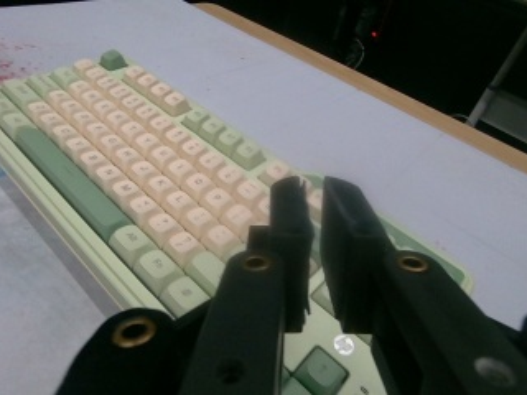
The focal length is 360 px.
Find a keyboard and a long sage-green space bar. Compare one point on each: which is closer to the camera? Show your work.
Keyboard: at (145, 176), depth ≈ 23.1 cm
Long sage-green space bar: at (102, 214), depth ≈ 20.5 cm
Depths: 20.5 < 23.1
Answer: long sage-green space bar
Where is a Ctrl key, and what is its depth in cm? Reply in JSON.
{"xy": [320, 374], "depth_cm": 15.9}
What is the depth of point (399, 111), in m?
0.44
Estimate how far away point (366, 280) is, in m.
0.08
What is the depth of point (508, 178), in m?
0.37
